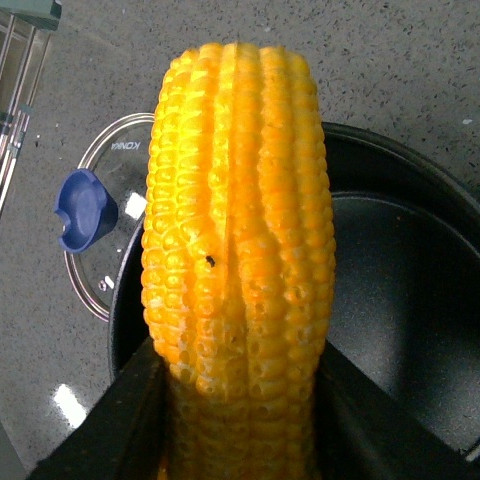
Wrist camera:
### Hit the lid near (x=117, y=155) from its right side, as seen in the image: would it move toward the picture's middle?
No

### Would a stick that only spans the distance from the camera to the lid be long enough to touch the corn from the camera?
Yes

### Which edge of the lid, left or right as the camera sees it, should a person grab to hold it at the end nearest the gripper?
Right

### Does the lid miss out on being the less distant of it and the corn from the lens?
Yes

